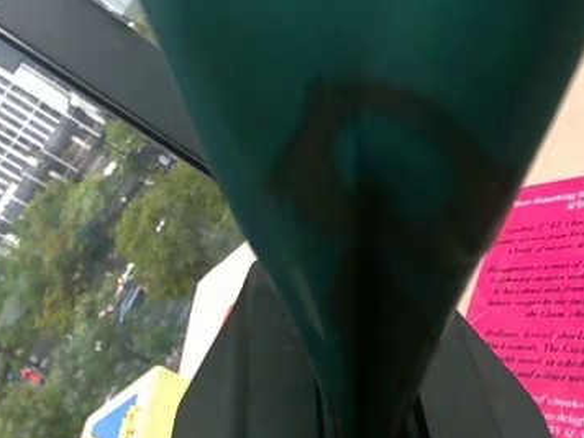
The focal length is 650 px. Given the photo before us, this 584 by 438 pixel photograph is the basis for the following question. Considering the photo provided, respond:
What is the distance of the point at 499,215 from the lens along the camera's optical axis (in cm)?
6.3

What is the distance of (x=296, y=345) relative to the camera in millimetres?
72

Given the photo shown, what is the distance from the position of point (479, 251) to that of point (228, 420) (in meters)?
0.03

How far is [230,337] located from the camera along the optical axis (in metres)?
0.07

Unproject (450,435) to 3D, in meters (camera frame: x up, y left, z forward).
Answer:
(-0.022, -0.016, 0.066)

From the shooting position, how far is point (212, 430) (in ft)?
0.21

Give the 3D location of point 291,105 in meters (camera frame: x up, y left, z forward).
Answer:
(0.010, 0.000, 0.059)

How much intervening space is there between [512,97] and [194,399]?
43mm

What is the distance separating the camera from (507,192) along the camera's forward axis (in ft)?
0.20

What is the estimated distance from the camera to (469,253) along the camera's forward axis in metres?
0.06

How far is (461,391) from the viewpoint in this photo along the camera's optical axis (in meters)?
0.07

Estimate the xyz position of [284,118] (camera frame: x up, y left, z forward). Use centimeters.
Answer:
(0.9, 0.1, 5.9)

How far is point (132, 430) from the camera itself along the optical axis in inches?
20.28

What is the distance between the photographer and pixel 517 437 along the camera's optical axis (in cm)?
6.7
